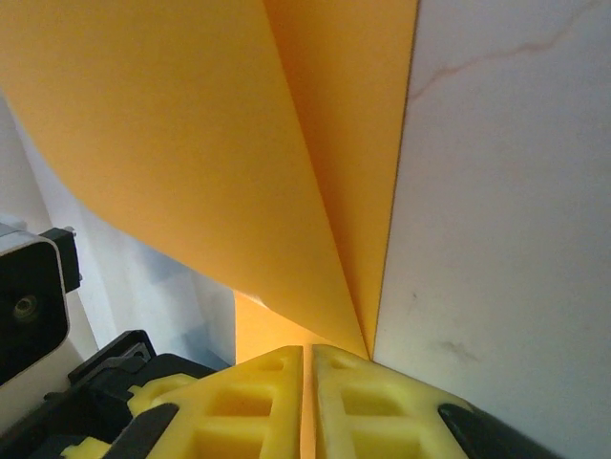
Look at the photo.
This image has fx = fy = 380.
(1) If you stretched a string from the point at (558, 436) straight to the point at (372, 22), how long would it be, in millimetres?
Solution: The distance is about 65 millimetres.
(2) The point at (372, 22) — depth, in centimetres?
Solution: 5.4 centimetres.
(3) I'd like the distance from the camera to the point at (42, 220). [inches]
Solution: Somewhere near 24.4 inches.
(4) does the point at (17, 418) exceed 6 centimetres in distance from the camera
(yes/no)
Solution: Yes
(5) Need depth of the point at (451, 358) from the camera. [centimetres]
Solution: Maybe 6.4 centimetres.
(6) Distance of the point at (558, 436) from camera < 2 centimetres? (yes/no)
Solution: No
